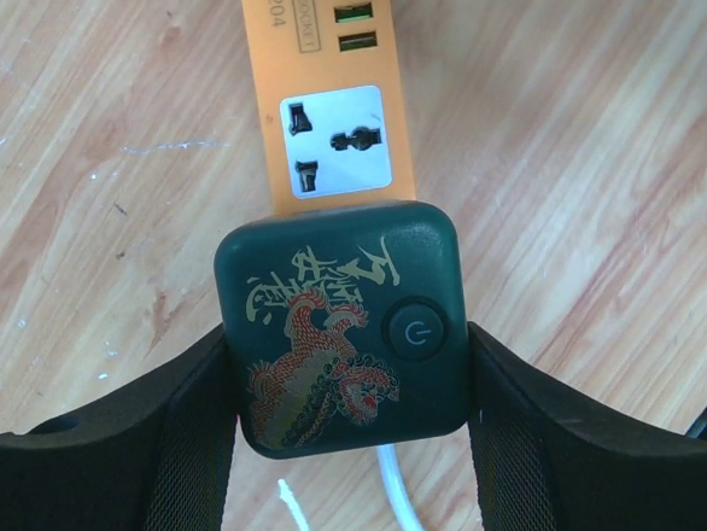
**Which of the orange socket strip or the dark green cube-shaped plug leaves more empty space between itself and the bottom of the image?**
the orange socket strip

**Rejecting the object shown lower in the frame, which of the dark green cube-shaped plug or the orange socket strip would be chosen?**
the orange socket strip

